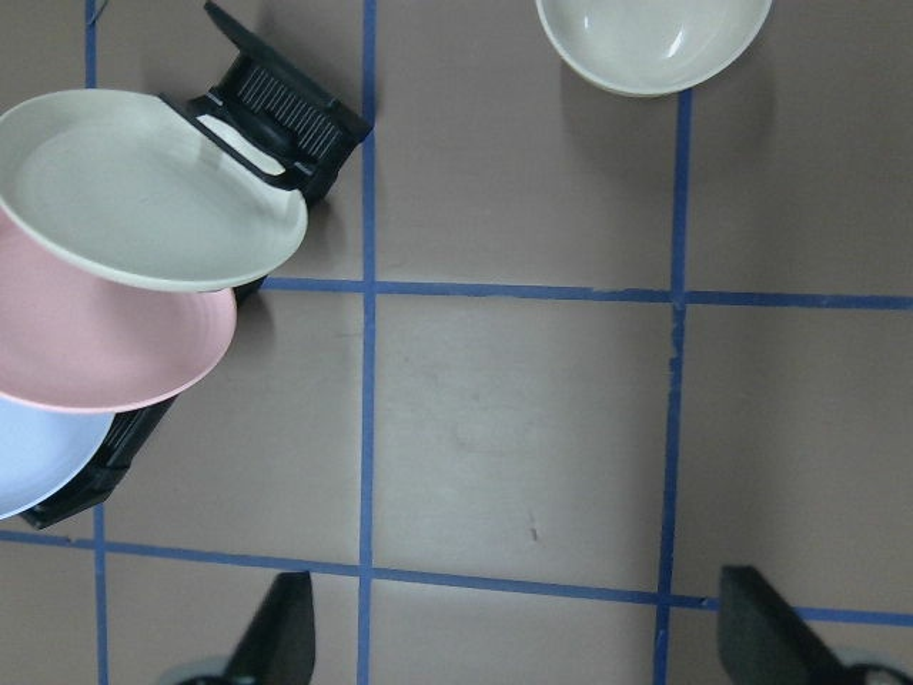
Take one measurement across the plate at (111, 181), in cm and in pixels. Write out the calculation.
Actual span: about 18.3 cm
Opposite edges: (9, 111), (259, 277)
Span in the image = sqrt((259 - 9)^2 + (277 - 111)^2) = 300 px
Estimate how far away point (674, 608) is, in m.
0.520
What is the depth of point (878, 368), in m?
0.485
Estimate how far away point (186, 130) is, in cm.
50.7
